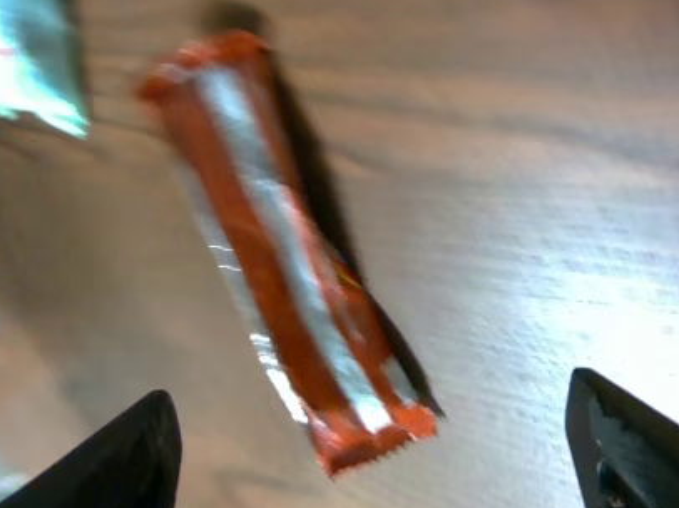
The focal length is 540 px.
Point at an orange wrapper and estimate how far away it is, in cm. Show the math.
Location: (345, 385)
Endpoints: (189, 47), (379, 454)
Apparent size = √((379 - 189)² + (454 - 47)²) = 449 px
Actual size ≈ 17.0 cm
Distance = focal length × actual size / apparent size = 540 × 17.0 / 449 = 20.4 cm
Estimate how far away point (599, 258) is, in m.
0.156
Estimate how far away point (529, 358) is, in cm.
18.3
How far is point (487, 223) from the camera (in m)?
0.173
